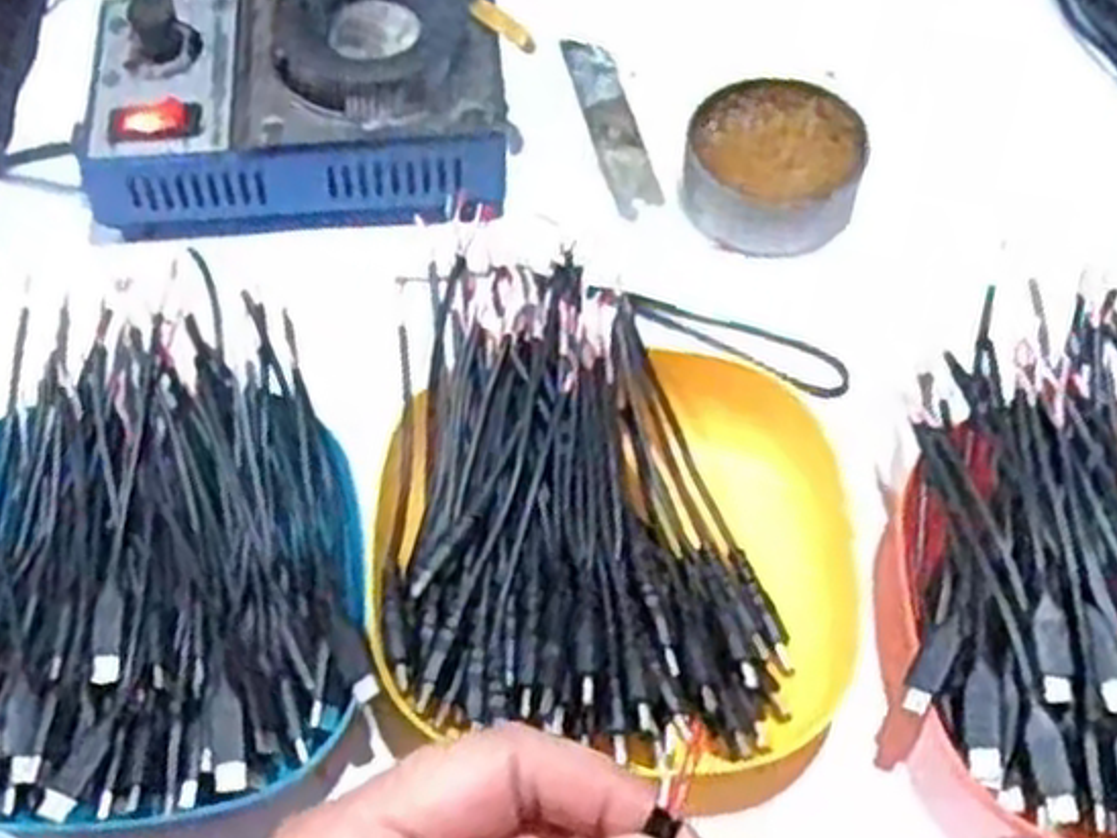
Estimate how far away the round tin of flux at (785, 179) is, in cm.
52.5
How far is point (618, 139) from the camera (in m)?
0.556
